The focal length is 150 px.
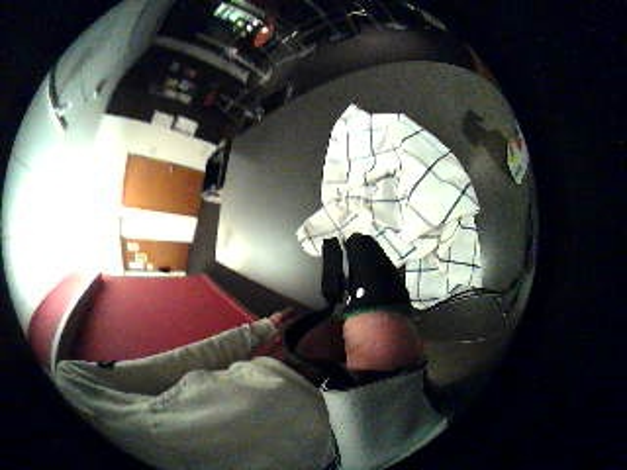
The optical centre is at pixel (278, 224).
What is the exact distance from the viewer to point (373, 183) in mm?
281

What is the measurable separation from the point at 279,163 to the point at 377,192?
1.051 feet

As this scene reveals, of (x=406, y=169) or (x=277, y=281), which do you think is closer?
(x=406, y=169)

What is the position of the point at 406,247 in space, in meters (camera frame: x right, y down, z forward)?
(0.223, 0.040, 0.213)

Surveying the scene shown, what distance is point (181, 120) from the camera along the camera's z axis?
7.408 feet

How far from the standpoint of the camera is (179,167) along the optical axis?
2.590 m

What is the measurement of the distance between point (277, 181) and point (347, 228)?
273 millimetres

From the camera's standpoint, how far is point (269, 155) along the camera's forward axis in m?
0.520

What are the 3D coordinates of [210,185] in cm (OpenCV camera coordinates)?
(-61.6, -36.4, 129.1)

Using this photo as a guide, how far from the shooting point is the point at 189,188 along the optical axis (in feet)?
9.282

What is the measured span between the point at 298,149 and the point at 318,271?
1.161 feet

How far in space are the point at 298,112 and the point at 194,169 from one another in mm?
3046

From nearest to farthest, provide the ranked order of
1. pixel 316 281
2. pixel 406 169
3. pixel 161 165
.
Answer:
pixel 406 169, pixel 316 281, pixel 161 165

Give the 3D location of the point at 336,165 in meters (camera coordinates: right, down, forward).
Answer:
(0.144, -0.148, 0.350)

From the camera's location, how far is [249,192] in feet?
1.852

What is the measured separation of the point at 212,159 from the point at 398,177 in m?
1.465

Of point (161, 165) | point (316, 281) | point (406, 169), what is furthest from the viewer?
point (161, 165)

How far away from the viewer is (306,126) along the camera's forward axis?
0.424 metres

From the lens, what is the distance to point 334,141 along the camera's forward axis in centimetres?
35.2

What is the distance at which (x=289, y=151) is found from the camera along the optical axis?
460 millimetres

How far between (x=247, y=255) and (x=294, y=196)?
267mm

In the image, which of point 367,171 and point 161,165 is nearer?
point 367,171

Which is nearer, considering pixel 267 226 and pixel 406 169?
pixel 406 169
